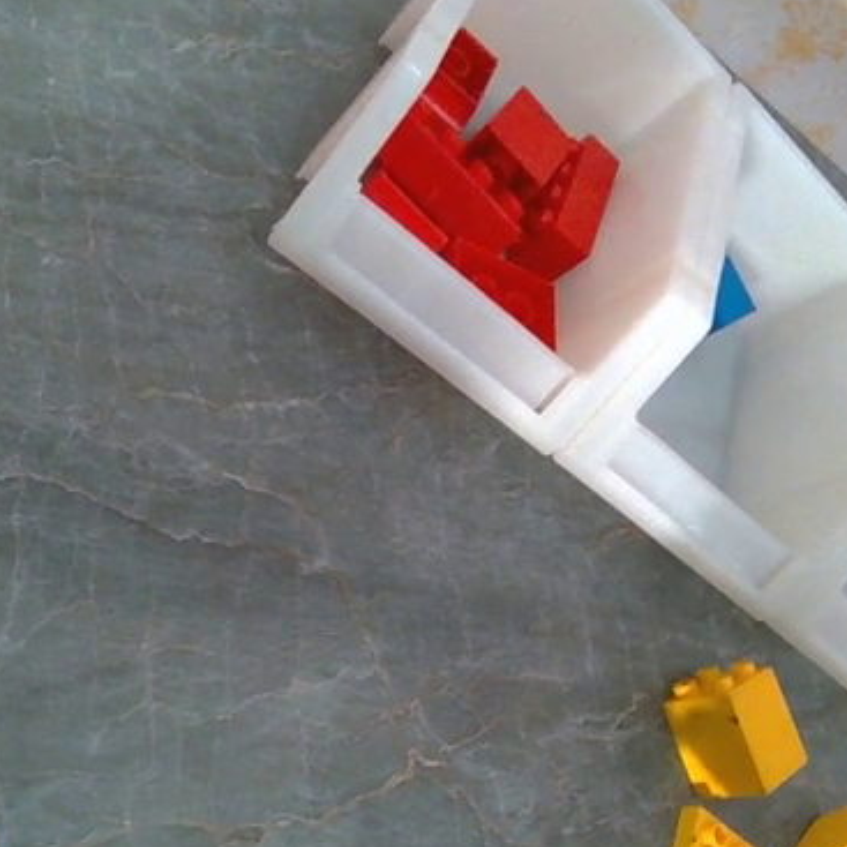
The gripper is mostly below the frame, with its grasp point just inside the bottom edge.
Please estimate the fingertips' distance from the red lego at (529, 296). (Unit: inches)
Approximately 10.6 inches.
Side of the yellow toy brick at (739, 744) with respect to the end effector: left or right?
Right.
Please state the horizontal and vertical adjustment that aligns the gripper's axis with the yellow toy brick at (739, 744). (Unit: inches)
Right: 4.4 inches / down: 6.0 inches.
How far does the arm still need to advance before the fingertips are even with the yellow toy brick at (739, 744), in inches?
Approximately 7.4 inches.
